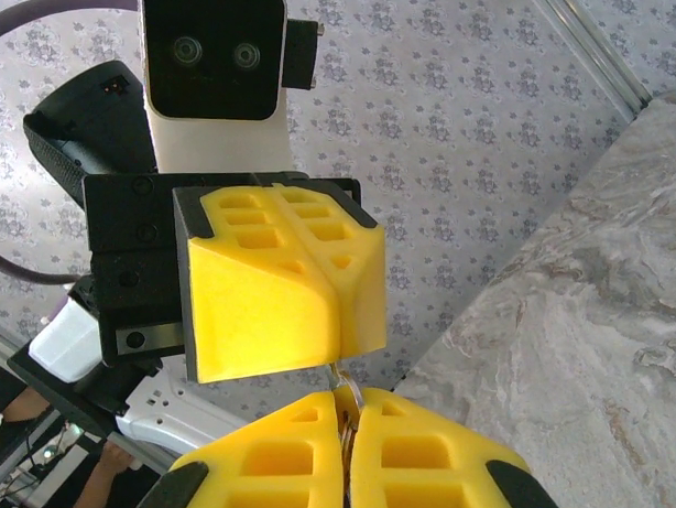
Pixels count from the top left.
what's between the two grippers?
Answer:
a small shiny metal item
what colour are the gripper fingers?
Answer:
they're bright yellow with some black parts.
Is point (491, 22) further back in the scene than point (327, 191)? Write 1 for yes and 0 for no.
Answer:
1
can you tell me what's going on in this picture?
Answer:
two robot grippers with chunky yellow fingers meet around a small shiny metal item, with a patterned wall or floor covering and a marbled surface around them.
